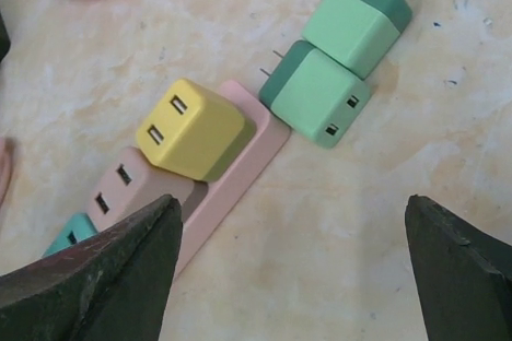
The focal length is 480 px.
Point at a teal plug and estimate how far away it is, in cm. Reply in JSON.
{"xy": [316, 96], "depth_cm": 24.0}
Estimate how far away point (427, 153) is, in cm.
23.2
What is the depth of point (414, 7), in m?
0.257
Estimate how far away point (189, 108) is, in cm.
21.4
